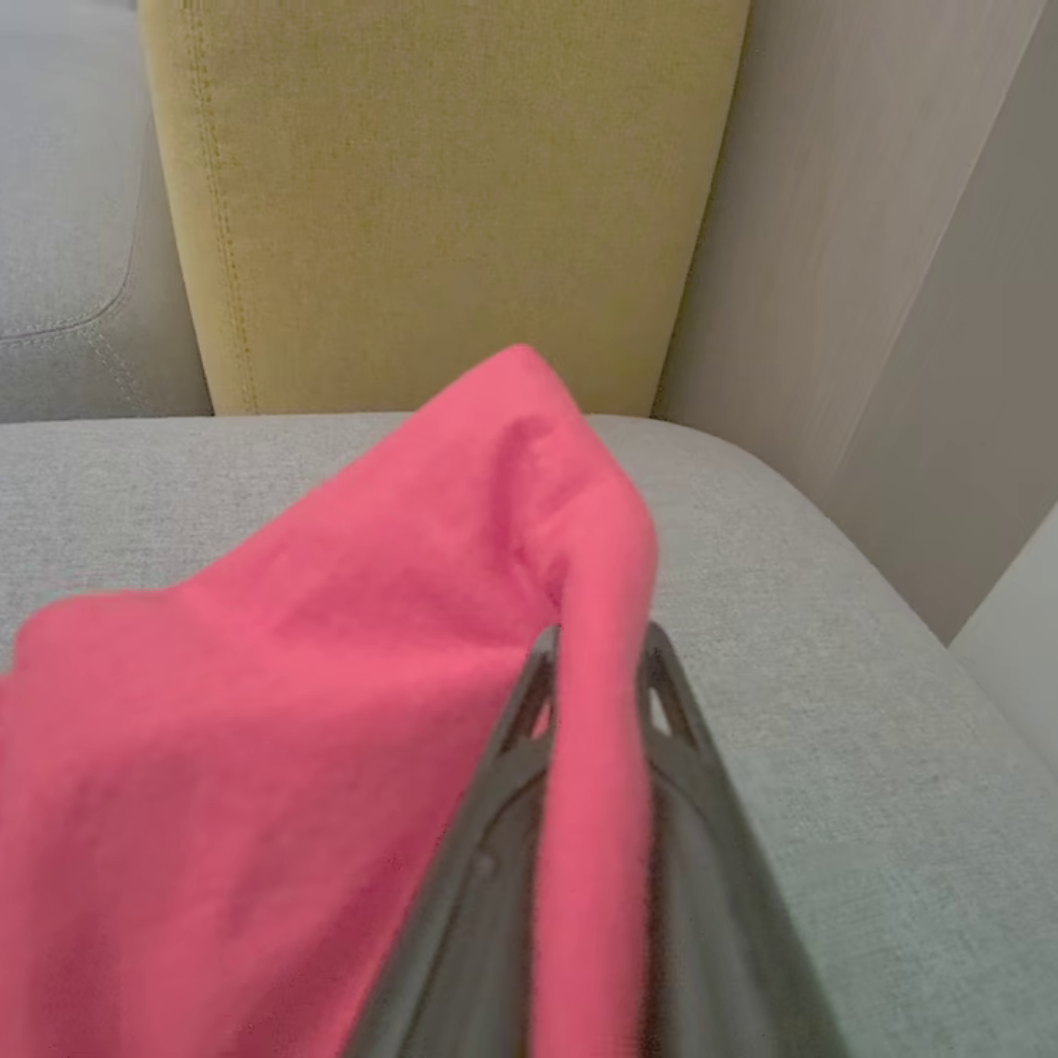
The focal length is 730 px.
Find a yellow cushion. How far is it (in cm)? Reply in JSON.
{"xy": [437, 156], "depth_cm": 36.6}
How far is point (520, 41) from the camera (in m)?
0.343
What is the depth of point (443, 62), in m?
0.338
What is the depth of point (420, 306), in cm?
41.8
